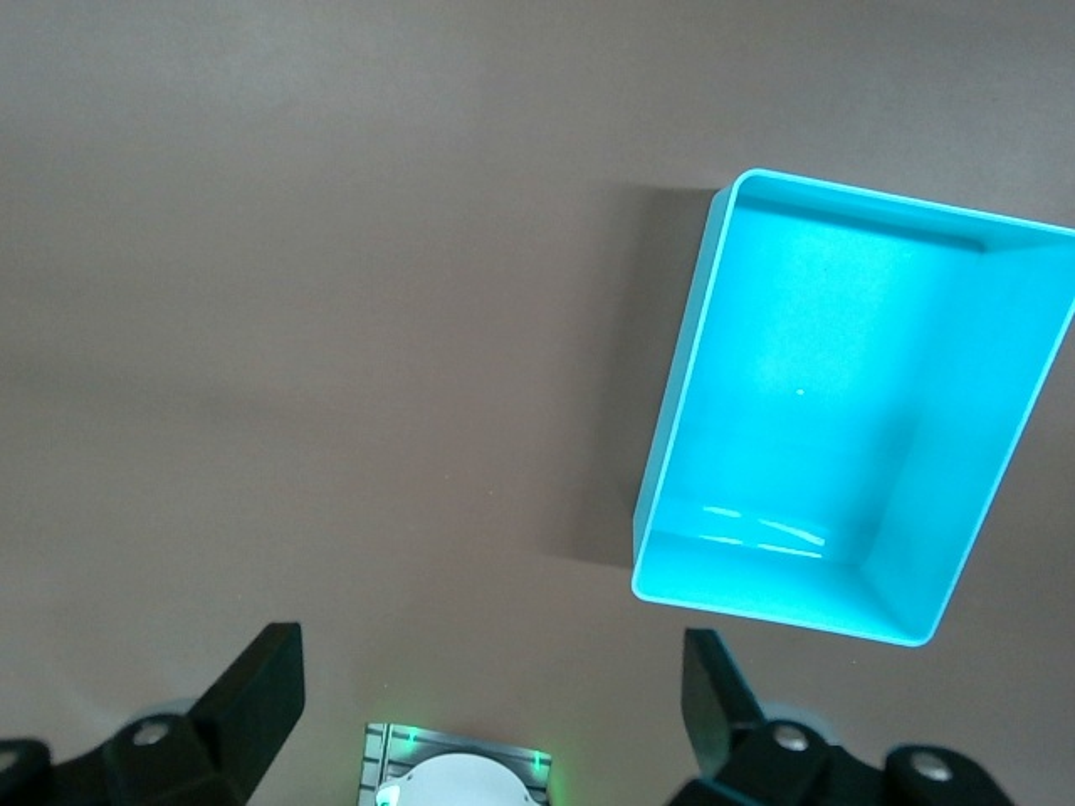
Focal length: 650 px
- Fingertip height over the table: 40 centimeters
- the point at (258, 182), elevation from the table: 0 centimeters
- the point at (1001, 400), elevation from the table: 8 centimeters
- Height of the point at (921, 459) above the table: 2 centimeters
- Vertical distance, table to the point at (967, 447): 7 centimeters
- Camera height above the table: 54 centimeters
